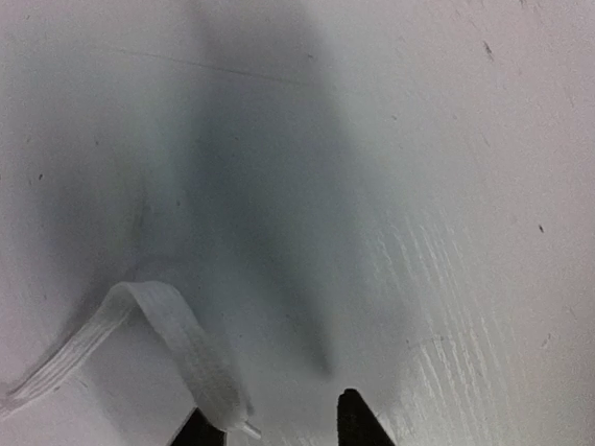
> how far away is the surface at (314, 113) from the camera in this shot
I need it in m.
0.099 meters
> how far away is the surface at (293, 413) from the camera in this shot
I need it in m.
0.103 meters
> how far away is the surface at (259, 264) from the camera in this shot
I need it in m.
0.101 meters
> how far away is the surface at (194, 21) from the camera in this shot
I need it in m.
0.097 meters
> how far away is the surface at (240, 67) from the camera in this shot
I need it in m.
0.098 meters
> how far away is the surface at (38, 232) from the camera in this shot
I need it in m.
0.101 meters
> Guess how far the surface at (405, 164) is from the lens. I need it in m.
0.099 meters
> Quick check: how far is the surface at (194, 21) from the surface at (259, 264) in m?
0.078 meters
